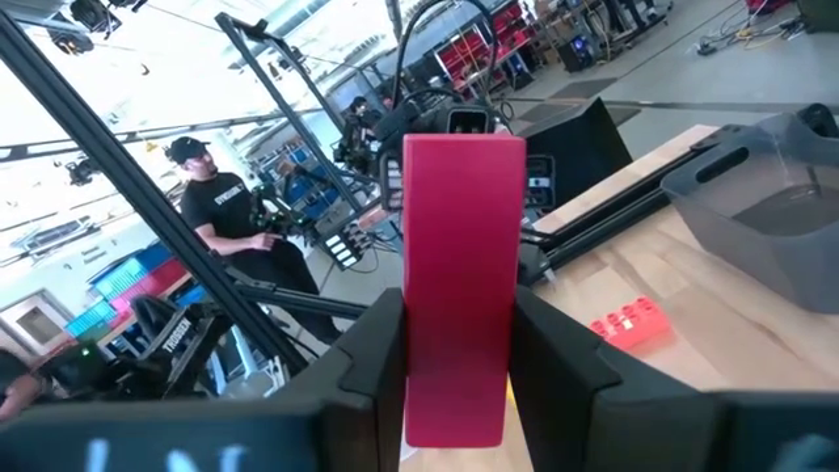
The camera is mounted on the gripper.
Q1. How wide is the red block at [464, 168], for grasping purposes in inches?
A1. 0.9

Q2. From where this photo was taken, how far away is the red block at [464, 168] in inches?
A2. 3.3

